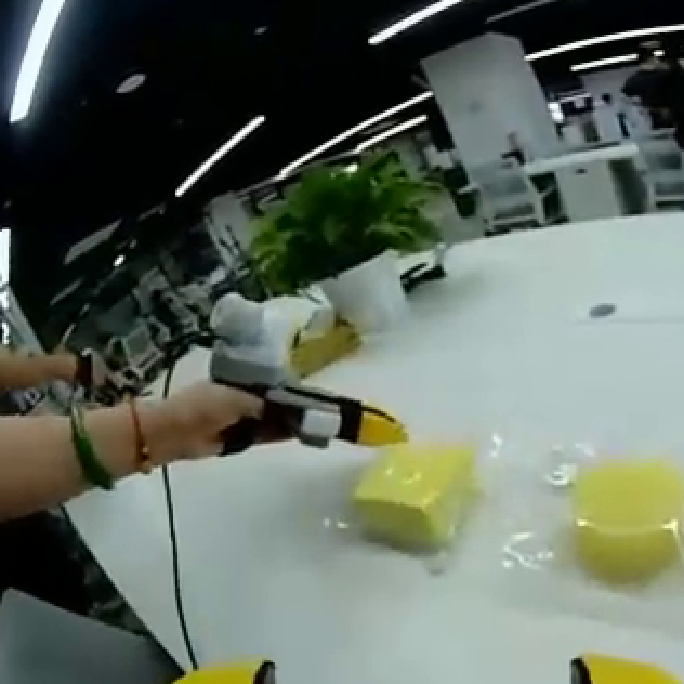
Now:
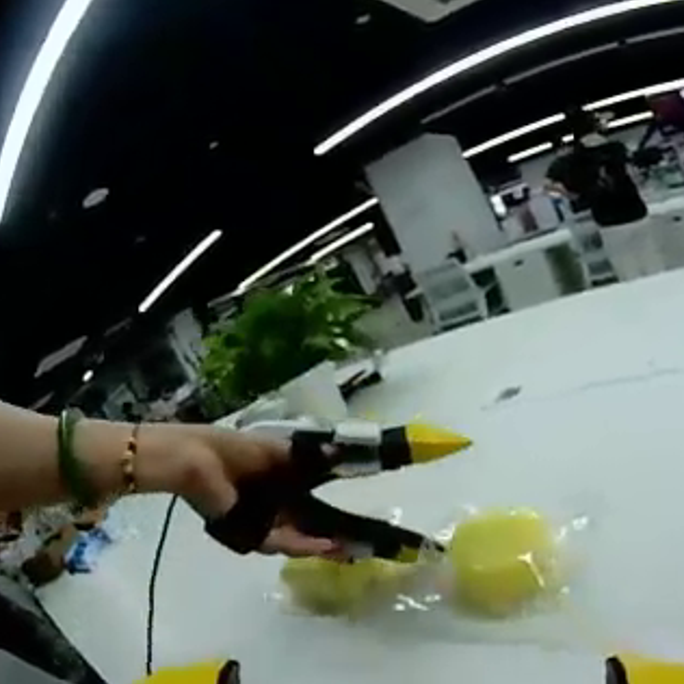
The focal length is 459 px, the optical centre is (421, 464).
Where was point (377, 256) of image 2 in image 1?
[427, 149]
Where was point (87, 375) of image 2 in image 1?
[119, 260]
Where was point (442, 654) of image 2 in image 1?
[553, 626]
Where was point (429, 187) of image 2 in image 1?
[488, 86]
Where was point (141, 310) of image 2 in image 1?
[177, 195]
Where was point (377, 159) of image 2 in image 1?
[435, 53]
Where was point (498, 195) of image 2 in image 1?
[558, 103]
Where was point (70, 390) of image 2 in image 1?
[101, 274]
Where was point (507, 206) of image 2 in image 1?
[566, 114]
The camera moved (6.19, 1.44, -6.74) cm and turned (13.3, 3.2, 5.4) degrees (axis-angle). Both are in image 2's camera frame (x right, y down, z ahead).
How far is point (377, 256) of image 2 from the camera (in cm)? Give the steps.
Same point in image 1: (427, 149)
Lens distortion: too large to triangulate
Depth ≈ 522.1 cm
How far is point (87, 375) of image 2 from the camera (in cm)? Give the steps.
Same point in image 1: (119, 260)
Lens distortion: too large to triangulate
Depth ≈ 454.5 cm
